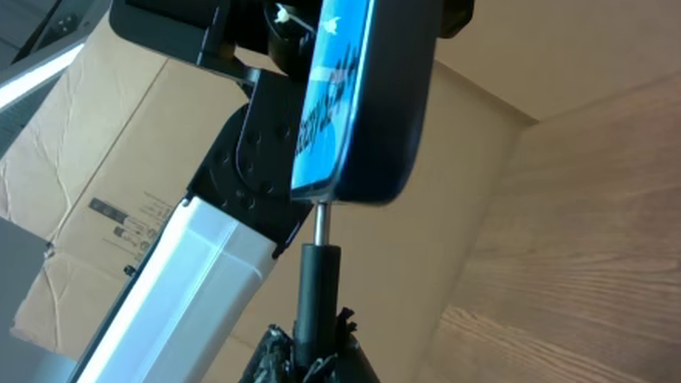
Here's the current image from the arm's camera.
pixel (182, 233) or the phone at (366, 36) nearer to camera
the phone at (366, 36)
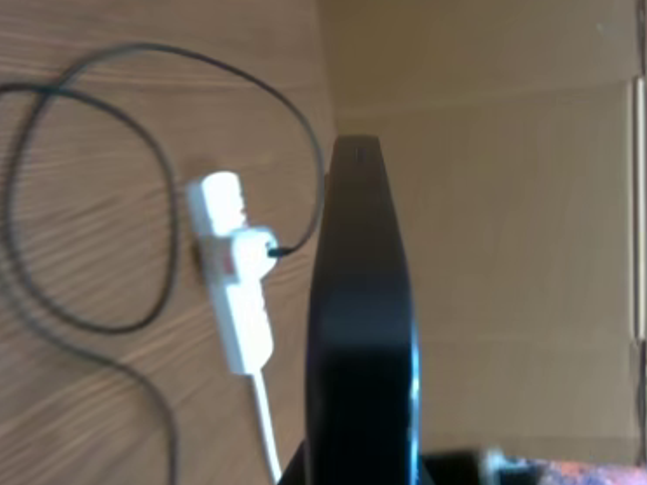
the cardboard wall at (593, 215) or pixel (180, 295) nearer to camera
pixel (180, 295)
